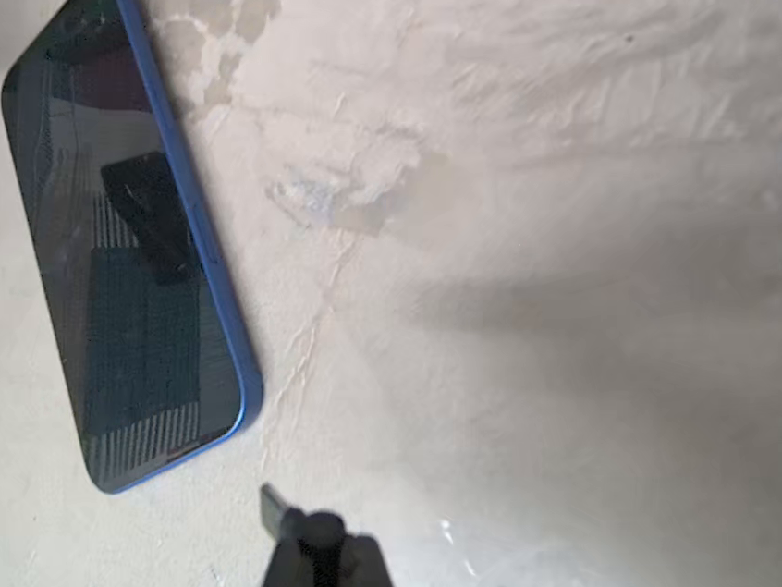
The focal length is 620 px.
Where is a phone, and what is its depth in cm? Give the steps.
Pixel: (140, 296)
Endpoints: (45, 26), (185, 457)
Size in the image = √((185 − 45)² + (457 − 26)²) = 453 px
Physical size ≈ 15.4 cm
Distance = focal length × physical size ÷ size in the image = 620 × 15.4 ÷ 453 = 21.1 cm
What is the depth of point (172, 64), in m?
0.200
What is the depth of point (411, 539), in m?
0.144
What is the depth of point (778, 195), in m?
0.112
